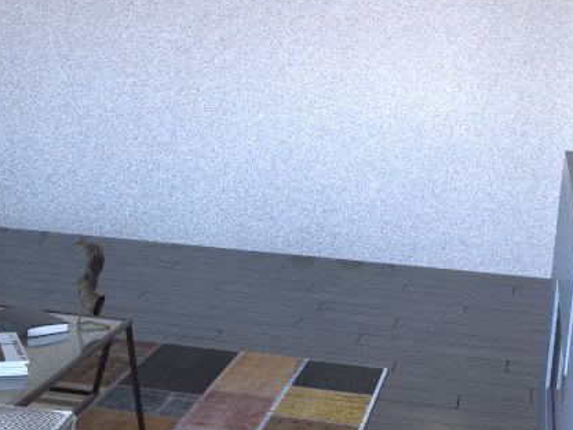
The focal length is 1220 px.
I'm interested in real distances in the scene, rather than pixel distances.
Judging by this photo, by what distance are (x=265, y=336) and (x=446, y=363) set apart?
68cm

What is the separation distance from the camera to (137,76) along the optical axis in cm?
601

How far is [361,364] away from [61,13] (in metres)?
2.71

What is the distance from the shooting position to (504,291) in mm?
5471

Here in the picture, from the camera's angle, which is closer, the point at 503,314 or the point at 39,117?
the point at 503,314

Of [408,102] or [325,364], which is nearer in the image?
[325,364]

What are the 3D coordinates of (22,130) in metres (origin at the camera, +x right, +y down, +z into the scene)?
(-1.34, -0.43, 6.18)

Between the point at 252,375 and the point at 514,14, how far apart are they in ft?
7.96

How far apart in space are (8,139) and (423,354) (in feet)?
9.05

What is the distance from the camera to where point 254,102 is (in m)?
5.92

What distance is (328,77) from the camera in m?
5.83

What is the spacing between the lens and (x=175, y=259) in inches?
226

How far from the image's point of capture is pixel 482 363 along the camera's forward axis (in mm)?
4358

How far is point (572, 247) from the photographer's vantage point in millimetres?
2507

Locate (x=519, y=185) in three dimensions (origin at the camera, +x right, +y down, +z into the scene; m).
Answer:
(1.08, -0.13, 5.74)

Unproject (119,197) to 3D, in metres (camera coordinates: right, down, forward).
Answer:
(-0.84, -0.09, 6.13)

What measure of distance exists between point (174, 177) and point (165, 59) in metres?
0.57

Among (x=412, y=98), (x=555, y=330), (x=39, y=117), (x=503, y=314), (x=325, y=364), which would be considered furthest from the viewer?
(x=39, y=117)

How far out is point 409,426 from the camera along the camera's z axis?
366cm

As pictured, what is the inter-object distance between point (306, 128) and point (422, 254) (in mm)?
816

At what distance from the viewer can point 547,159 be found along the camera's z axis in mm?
5694

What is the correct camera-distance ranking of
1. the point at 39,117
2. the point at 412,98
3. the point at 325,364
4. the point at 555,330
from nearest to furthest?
the point at 555,330
the point at 325,364
the point at 412,98
the point at 39,117

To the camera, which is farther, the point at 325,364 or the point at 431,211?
the point at 431,211
